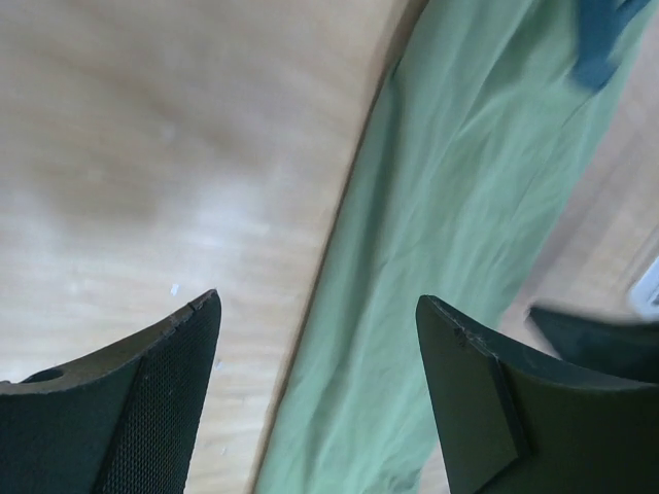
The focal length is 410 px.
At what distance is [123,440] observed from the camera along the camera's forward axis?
7.5cm

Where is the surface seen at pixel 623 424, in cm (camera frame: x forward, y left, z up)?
(5.1, -3.7, -2.2)

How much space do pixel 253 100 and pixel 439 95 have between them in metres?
0.094

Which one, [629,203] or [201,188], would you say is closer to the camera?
[201,188]

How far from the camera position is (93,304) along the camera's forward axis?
0.170 m

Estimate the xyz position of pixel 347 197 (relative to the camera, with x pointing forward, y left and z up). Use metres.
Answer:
(0.212, -0.009, 0.027)

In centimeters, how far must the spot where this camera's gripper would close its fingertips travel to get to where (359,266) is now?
9.4

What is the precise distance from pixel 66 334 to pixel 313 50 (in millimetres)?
159

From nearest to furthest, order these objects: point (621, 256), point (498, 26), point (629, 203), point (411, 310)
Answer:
1. point (498, 26)
2. point (411, 310)
3. point (629, 203)
4. point (621, 256)

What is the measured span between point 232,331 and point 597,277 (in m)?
0.425

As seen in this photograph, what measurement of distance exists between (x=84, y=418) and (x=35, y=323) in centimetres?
12.7

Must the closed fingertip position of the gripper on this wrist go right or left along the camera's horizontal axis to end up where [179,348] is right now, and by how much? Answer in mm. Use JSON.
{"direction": "left", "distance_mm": 35}

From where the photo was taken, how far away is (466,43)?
193 millimetres

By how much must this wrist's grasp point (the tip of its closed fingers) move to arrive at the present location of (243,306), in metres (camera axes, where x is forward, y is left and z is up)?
(0.063, 0.042, -0.012)

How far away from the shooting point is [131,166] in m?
0.152

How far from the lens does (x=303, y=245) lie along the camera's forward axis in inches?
8.39

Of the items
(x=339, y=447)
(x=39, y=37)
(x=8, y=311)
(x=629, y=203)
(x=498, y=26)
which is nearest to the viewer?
(x=39, y=37)

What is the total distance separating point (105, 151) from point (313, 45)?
0.300ft

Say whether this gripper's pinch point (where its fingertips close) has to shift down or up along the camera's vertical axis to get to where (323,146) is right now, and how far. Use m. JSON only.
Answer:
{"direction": "up", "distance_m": 0.067}

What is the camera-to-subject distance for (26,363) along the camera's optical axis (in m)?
0.167

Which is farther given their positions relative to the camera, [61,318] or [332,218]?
[332,218]

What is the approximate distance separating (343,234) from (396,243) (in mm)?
41

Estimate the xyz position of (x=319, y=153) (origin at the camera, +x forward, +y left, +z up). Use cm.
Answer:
(19.1, 0.5, 4.5)

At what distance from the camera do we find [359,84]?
0.185 meters

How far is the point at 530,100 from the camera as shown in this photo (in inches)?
9.46

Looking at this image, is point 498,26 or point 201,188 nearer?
point 201,188

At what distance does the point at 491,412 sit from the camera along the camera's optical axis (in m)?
0.084
